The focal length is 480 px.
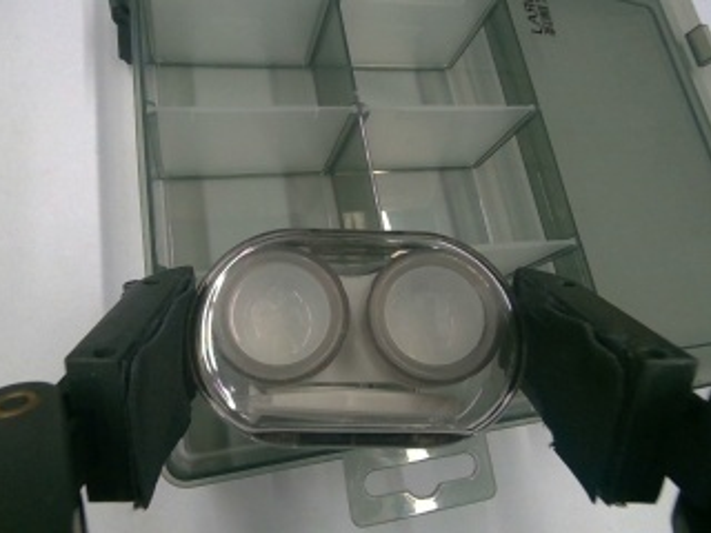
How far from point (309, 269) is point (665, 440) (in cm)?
5.5

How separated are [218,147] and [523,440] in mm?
148

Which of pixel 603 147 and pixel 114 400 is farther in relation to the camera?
pixel 603 147

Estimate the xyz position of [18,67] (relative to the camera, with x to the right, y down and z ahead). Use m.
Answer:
(-0.122, -0.072, 0.163)

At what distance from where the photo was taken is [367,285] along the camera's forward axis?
0.082 m

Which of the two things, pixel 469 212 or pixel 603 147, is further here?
pixel 603 147

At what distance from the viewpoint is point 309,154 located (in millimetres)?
168

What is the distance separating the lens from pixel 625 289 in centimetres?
20.4

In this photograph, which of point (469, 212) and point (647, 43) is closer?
point (469, 212)

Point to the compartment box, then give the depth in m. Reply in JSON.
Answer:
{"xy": [418, 123], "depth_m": 0.162}

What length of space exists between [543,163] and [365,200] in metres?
0.064

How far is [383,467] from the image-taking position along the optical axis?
0.126 meters

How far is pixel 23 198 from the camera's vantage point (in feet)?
0.495

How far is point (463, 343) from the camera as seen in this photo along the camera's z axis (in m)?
0.081

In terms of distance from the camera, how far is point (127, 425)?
6.0 centimetres

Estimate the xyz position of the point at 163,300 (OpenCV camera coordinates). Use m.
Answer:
(-0.032, 0.006, 0.077)

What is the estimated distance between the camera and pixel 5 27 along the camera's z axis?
166mm

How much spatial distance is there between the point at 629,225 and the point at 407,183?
0.099m
